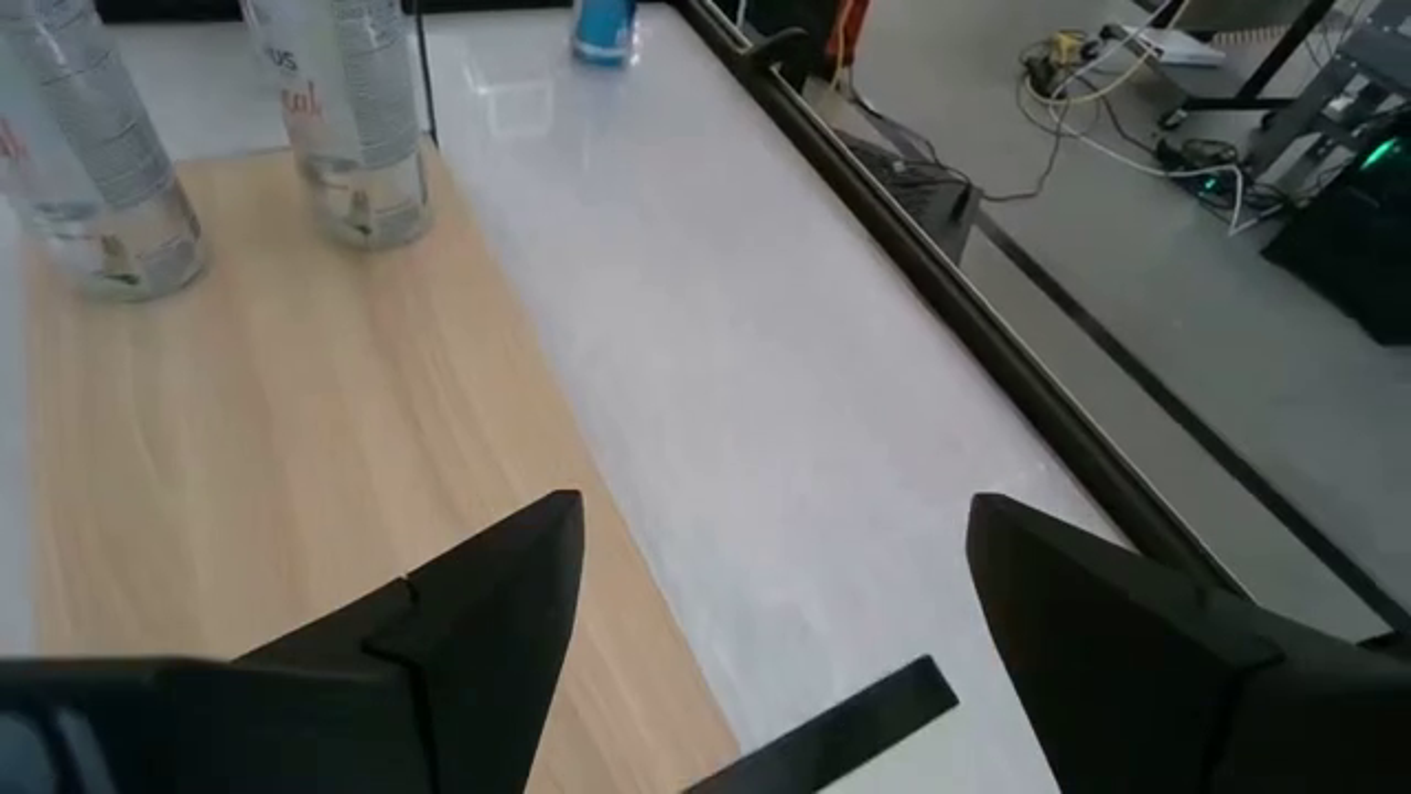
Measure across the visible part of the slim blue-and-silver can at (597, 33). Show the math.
Physical span ≈ 4.9 cm
Edges: (574, 33), (633, 33)
Apparent span = 633 - 574 = 59 px
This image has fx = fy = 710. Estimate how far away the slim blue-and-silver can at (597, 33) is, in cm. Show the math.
Distance from the camera = focal length × physical span / apparent span = 710 × 4.9 / 59 = 59.0 cm
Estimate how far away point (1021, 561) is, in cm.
9.0
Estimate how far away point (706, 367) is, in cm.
42.8
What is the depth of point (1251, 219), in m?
2.492
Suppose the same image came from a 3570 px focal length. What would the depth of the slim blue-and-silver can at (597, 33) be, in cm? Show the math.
Distance from the camera = focal length × physical span / apparent span = 3570 × 4.9 / 59 = 296.5 cm
